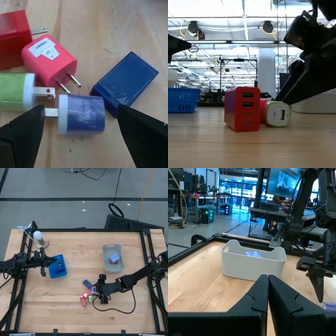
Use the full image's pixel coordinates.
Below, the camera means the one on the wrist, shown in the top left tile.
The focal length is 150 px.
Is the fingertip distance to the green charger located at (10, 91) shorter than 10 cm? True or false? true
